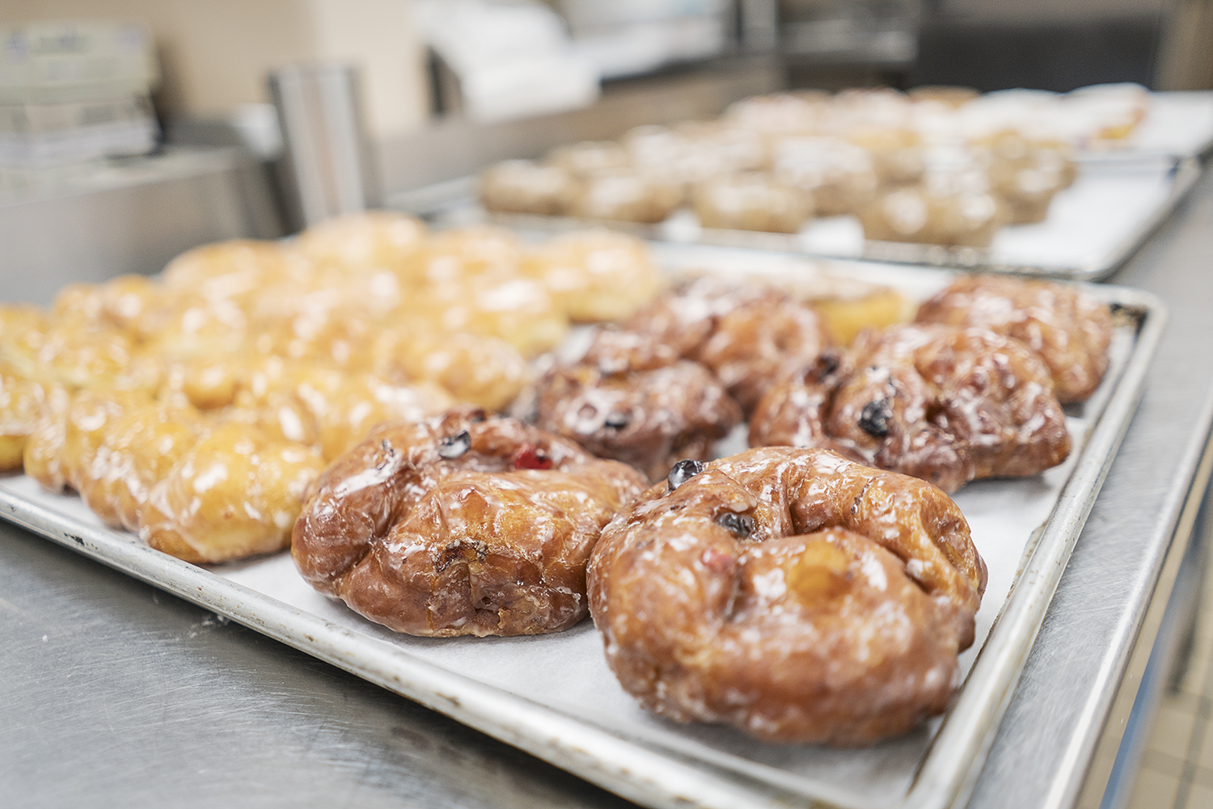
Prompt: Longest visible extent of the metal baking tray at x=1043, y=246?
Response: 610 mm.

